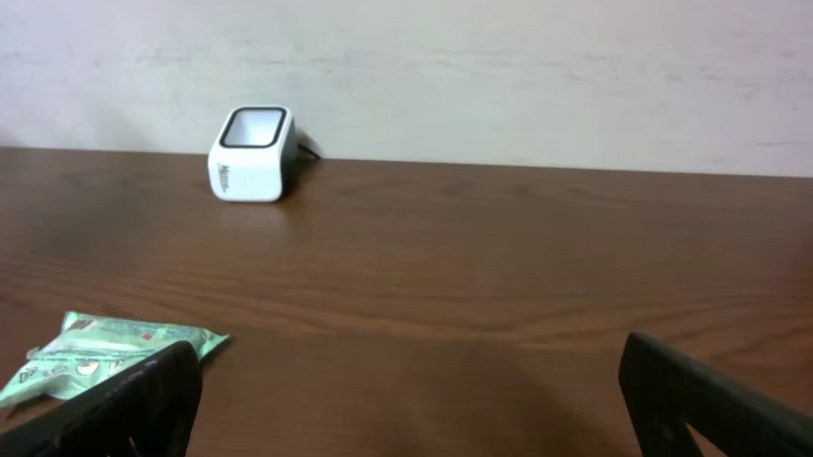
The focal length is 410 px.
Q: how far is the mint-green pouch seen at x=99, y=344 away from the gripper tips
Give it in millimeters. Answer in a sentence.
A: The straight-line distance between the gripper tips and the mint-green pouch seen at x=99, y=344 is 275 millimeters.
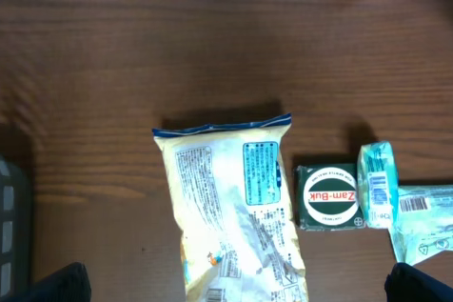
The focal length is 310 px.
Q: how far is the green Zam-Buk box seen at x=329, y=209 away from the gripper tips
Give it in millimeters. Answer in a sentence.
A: The straight-line distance between the gripper tips and the green Zam-Buk box seen at x=329, y=209 is 220 millimeters.
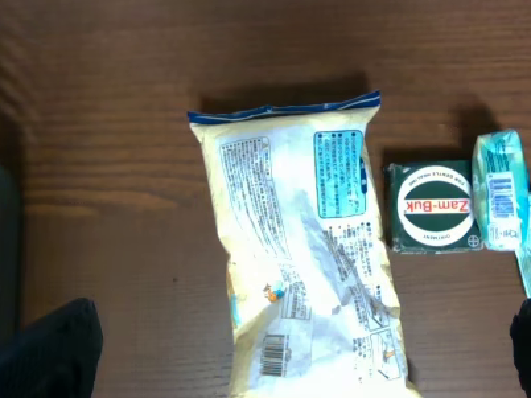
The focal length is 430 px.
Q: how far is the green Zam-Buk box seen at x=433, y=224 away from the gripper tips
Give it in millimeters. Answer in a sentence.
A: The straight-line distance between the gripper tips and the green Zam-Buk box seen at x=433, y=224 is 220 millimeters.
